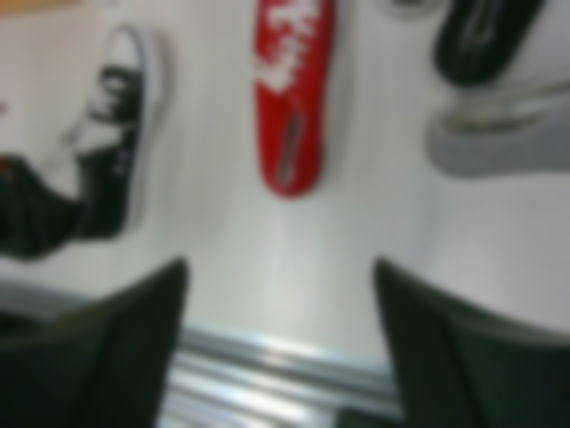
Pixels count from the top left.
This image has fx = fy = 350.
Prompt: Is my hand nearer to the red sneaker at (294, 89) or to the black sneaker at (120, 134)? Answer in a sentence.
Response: My pick is the red sneaker.

